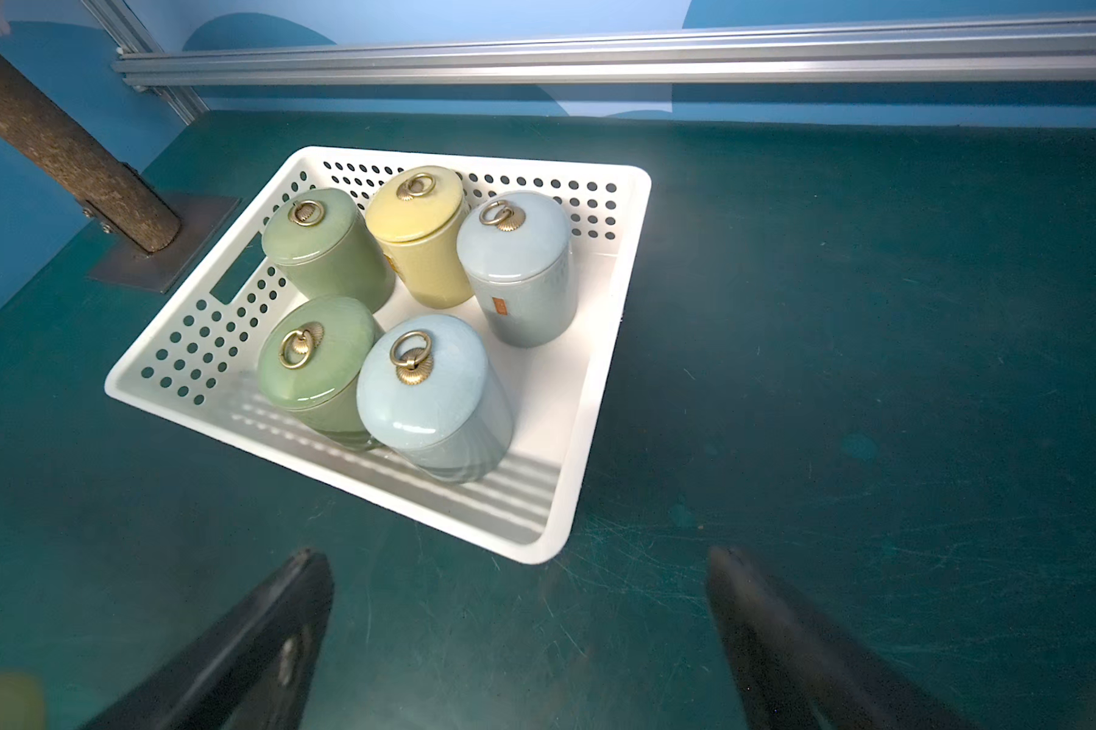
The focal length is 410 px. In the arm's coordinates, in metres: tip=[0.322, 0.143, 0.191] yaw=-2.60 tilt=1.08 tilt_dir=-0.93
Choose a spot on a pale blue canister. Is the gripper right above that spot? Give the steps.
Pale blue canister: pixel (513, 234)
Where the gripper would land: (566, 629)
Gap right in the picture ≈ -0.015 m
Gap up in the picture ≈ 0.208 m
Picture right, in the arm's axes = (cos(yaw), sin(yaw)) = (cos(-2.60), sin(-2.60)) = (-0.857, -0.516)
Picture up, in the arm's axes = (-sin(yaw), cos(yaw)) = (0.516, -0.857)
Move = gap right · picture right + gap up · picture up = -0.015 · (-0.857, -0.516) + 0.208 · (0.516, -0.857) = (0.120, -0.171) m
Target = tip + move = (0.322, 0.143) + (0.120, -0.171) = (0.442, -0.028) m
Length of the move = √(0.120² + (-0.171)²) = 0.209 m
Lined up (within 0.02 m)? 0.209 ≥ 0.02, so no
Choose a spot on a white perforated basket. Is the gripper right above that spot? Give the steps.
White perforated basket: pixel (184, 374)
Where the gripper would land: (566, 629)
Gap right in the picture ≈ -0.288 m
Gap up in the picture ≈ 0.157 m
Picture right, in the arm's axes = (cos(yaw), sin(yaw)) = (cos(-2.60), sin(-2.60)) = (-0.857, -0.516)
Picture up, in the arm's axes = (-sin(yaw), cos(yaw)) = (0.516, -0.857)
Move = gap right · picture right + gap up · picture up = -0.288 · (-0.857, -0.516) + 0.157 · (0.516, -0.857) = (0.328, 0.014) m
Target = tip + move = (0.322, 0.143) + (0.328, 0.014) = (0.650, 0.157) m
Length of the move = √(0.328² + 0.014²) = 0.328 m
Lined up (within 0.02 m)? 0.328 ≥ 0.02, so no
